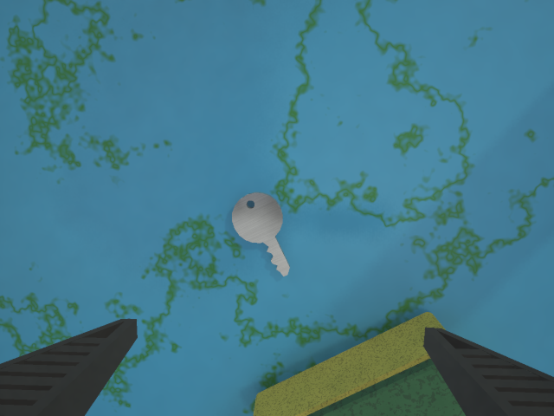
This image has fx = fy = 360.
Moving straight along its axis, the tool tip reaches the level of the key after 8.4 centimetres.
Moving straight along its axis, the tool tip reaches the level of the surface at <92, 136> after 9.1 centimetres.
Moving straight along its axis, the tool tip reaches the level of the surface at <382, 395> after 4.7 centimetres.
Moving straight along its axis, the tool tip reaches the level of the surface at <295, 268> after 8.7 centimetres.
